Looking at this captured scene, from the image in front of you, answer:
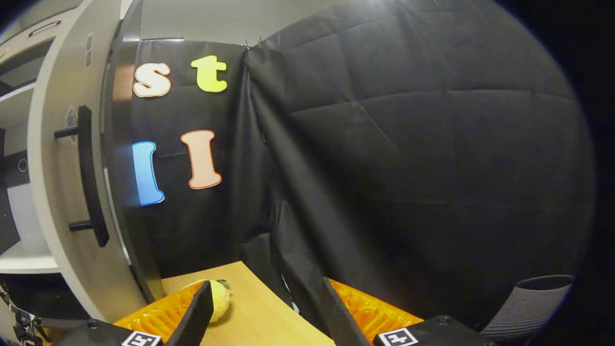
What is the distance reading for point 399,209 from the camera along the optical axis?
2.128 feet

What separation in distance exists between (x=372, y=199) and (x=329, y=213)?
197 millimetres

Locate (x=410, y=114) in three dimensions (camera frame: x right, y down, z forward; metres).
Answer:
(0.322, -0.203, 0.605)

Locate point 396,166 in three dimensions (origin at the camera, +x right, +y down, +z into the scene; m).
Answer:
(0.278, -0.029, 0.645)

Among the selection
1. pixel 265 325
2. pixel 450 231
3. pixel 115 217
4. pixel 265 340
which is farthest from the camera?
pixel 450 231

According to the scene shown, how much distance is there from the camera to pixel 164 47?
79.1cm

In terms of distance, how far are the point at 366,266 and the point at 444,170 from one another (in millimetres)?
466

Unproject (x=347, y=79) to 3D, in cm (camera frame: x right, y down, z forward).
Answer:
(15.9, -38.6, 73.8)

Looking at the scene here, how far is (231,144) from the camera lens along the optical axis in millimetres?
1068

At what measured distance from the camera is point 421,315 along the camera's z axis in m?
0.557

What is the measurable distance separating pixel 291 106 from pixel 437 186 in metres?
0.662

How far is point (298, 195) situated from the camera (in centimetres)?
92.1

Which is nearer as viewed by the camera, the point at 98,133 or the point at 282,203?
the point at 98,133

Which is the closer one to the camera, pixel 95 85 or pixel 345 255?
pixel 95 85

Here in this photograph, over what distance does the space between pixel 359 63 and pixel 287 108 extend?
0.388 meters

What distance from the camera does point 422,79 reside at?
0.565 m

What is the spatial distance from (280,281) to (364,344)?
106.1 centimetres

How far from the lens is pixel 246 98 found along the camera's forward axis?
111.5 cm

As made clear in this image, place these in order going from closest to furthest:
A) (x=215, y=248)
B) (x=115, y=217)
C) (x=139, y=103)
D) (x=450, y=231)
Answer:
(x=115, y=217)
(x=450, y=231)
(x=139, y=103)
(x=215, y=248)

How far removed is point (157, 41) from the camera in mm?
757

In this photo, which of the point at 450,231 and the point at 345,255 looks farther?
the point at 345,255

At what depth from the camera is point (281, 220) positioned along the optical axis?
3.407 ft

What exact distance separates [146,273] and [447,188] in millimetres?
800
